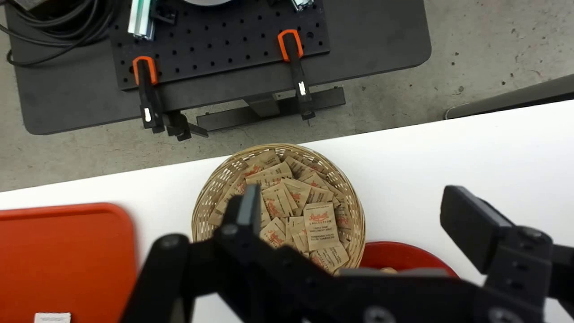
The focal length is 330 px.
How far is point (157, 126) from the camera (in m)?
0.445
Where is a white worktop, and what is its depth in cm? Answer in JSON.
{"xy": [403, 175], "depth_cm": 48.7}
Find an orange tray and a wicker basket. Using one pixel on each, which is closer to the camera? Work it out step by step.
Orange tray: pixel (67, 251), depth ≈ 50.4 cm
Wicker basket: pixel (357, 211), depth ≈ 43.3 cm
Comparison: 43.3 < 50.4
Closer: wicker basket
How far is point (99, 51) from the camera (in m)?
0.477
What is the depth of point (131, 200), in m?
0.504
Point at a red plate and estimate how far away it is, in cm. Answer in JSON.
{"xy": [407, 255], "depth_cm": 48.3}
